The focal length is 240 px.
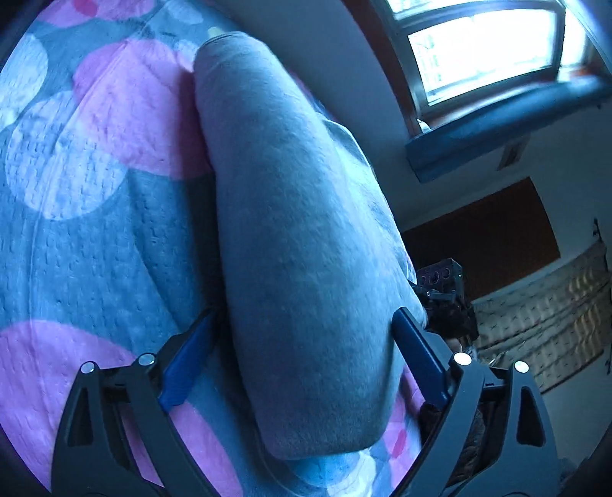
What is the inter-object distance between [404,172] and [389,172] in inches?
4.66

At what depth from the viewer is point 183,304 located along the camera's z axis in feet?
0.323

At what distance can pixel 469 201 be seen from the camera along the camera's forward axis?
1887 mm

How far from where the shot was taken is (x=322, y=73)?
52.7cm

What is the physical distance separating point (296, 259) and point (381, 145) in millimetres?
987

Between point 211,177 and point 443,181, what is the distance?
181.2cm

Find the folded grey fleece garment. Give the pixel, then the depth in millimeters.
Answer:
(306, 237), 93 millimeters

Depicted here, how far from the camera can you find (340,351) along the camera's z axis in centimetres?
8.4

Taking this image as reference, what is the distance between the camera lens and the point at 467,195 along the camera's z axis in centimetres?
186.5

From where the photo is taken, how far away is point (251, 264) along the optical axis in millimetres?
96

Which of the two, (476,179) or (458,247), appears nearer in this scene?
(476,179)

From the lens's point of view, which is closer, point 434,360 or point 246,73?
point 434,360

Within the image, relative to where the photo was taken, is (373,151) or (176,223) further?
(373,151)

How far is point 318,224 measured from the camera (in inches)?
3.76

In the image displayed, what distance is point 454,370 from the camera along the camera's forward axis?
6.4cm

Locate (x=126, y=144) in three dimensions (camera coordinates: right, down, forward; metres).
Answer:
(-0.096, -0.056, 0.090)

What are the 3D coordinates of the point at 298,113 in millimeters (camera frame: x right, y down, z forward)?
(-3, -74, 115)

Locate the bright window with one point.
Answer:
(486, 50)

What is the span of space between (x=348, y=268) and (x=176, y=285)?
7.9 centimetres
